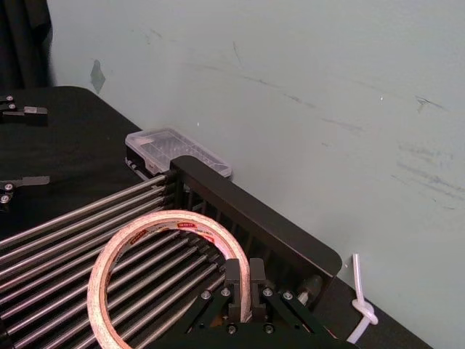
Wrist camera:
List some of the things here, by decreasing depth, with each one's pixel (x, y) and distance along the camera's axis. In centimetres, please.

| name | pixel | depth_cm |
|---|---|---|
| black curtain | [25, 26] | 71.4 |
| clear plastic box | [157, 147] | 42.8 |

